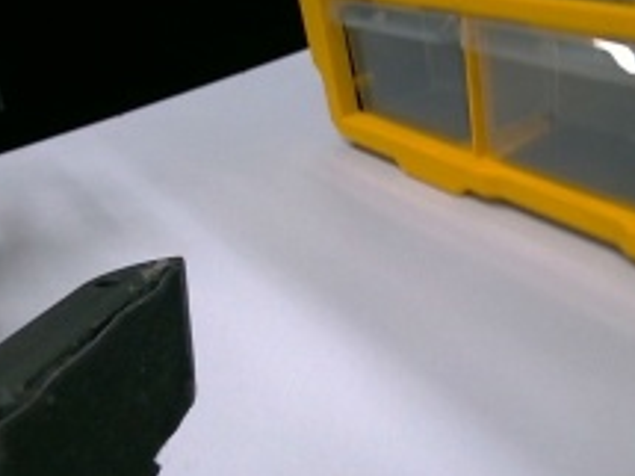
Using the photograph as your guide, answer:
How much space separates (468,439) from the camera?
229 millimetres

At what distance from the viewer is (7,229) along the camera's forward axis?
0.461 metres

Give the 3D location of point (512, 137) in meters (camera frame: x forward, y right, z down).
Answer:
(0.330, 0.104, -0.054)

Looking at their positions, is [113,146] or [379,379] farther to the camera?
[113,146]

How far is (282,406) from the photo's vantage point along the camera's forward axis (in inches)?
10.53

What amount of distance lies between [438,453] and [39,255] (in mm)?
291

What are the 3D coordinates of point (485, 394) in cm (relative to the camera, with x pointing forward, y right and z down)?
(24.3, 6.5, 6.1)

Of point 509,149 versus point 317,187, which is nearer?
point 509,149

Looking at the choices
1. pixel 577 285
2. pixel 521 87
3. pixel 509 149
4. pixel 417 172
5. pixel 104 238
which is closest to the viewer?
pixel 577 285

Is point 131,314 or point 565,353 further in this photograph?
point 565,353

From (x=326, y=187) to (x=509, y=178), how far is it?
5.03 inches

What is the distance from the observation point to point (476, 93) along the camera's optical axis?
13.14 inches

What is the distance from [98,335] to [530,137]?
0.933ft

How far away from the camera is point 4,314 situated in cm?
37.5

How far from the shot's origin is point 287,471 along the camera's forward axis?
0.240 metres

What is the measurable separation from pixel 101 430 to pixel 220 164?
416 mm

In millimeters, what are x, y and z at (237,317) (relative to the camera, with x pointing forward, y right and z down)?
(325, -37, 39)

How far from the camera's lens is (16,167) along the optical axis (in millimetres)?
551

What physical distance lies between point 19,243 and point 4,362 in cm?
39.6

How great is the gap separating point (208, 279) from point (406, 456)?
167mm

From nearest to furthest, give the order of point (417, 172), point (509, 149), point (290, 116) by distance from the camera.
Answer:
point (509, 149) < point (417, 172) < point (290, 116)

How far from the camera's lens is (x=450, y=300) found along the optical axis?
0.297 metres

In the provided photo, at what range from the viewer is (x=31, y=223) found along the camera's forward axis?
0.462 meters
